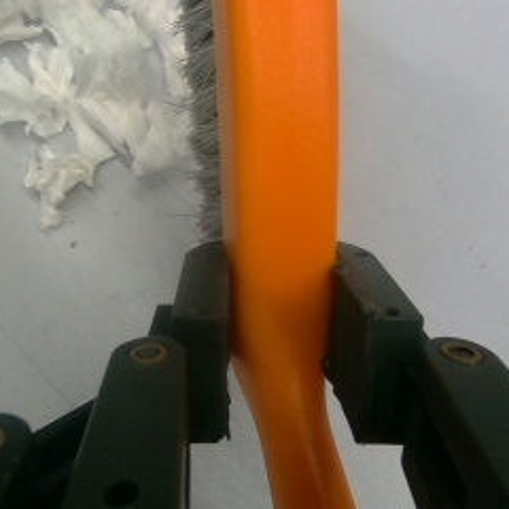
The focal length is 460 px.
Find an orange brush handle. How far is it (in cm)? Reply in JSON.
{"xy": [274, 34], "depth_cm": 8.2}
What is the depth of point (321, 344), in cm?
9.5
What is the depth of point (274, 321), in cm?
9.3
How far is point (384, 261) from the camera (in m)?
0.198
